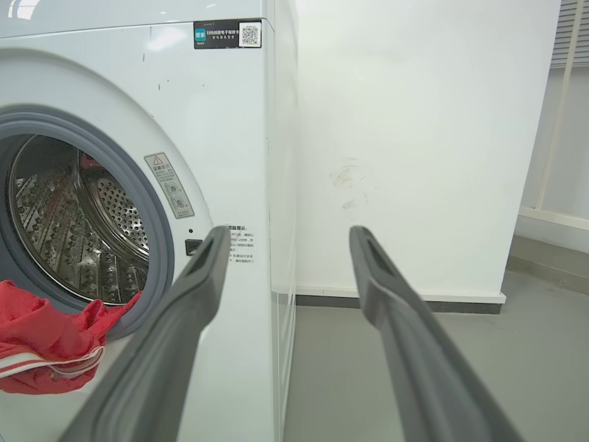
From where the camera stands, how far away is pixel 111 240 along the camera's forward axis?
0.68 meters

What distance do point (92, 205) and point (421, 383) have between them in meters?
0.82

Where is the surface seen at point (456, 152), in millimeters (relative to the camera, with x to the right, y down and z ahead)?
(474, -200, 891)

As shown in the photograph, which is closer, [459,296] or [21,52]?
[21,52]

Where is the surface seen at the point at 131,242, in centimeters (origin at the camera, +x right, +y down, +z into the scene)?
(-36.8, 4.9, 67.4)

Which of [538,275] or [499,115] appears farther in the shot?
[538,275]

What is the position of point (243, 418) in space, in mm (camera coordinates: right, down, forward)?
(-76, 297, 453)

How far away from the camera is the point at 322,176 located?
0.95m

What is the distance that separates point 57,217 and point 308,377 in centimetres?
71.8

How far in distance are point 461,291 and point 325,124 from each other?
71.1 centimetres

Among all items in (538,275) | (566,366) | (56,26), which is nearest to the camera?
(56,26)

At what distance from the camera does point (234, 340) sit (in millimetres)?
403

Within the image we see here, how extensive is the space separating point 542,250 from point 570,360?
0.70 m

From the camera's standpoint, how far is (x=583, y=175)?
48.83 inches

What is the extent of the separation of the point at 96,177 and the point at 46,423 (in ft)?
1.74

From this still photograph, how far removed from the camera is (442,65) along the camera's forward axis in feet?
2.70

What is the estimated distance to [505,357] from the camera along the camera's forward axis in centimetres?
85.0

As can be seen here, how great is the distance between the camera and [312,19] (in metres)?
0.81

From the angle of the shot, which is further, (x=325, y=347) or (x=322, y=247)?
(x=322, y=247)

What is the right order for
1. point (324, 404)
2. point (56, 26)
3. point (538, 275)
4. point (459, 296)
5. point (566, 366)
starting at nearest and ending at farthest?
point (56, 26) < point (324, 404) < point (566, 366) < point (459, 296) < point (538, 275)

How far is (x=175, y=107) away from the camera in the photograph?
31.0 cm

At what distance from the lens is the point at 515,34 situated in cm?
78.4

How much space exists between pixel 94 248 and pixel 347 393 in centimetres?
69.0
